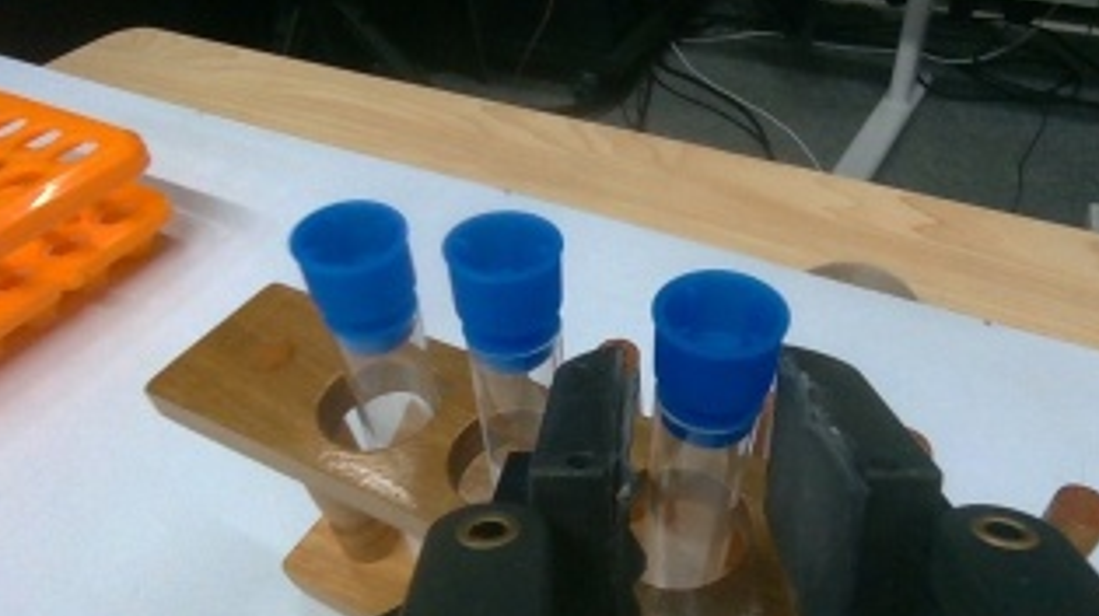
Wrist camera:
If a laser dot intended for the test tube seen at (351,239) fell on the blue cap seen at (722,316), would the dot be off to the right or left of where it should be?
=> Right.
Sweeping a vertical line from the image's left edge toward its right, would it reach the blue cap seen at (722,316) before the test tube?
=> No.
